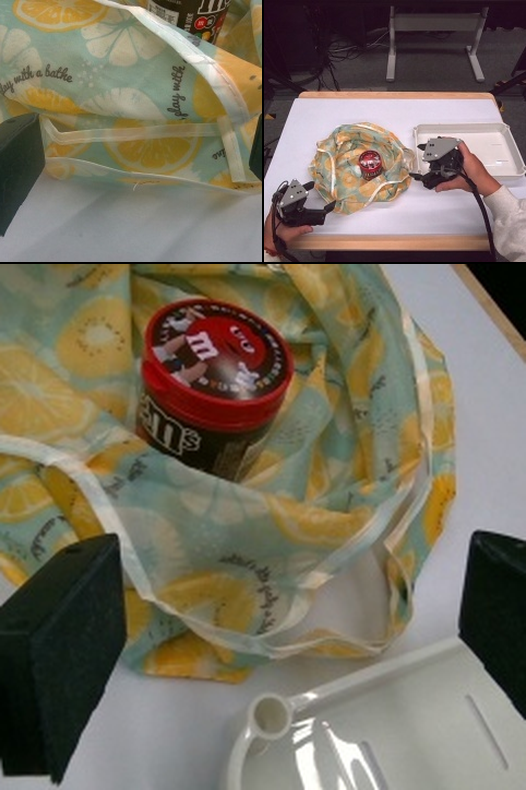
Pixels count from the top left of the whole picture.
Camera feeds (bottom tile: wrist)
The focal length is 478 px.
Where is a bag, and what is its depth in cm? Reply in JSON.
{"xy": [40, 385], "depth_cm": 19.5}
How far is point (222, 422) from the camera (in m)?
0.194
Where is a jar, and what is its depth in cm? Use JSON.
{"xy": [213, 372], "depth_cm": 19.1}
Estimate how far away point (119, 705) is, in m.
0.191
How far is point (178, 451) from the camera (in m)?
0.212
